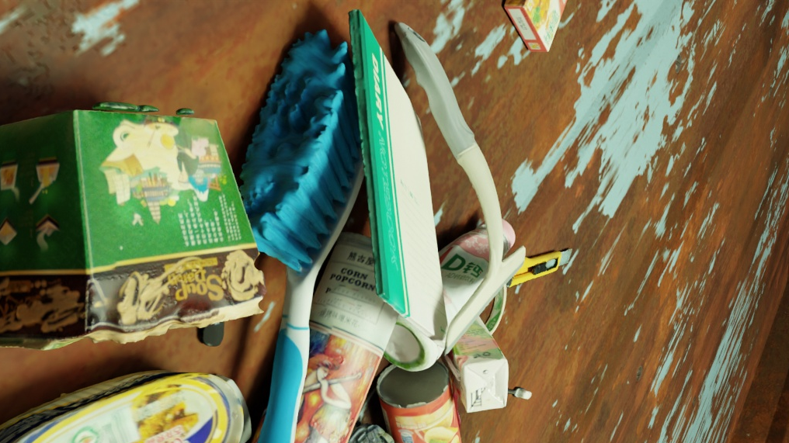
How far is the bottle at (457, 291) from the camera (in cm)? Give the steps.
Edge pixels: (505, 221), (409, 370)
True size: about 16.9 cm
Size in pixels = sqrt((505 - 409)^2 + (370 - 221)^2) = 177 px
Focal length: about 710 px
Distance = focal length * true size / size in pixels = 710 * 16.9 / 177 = 67.8 cm
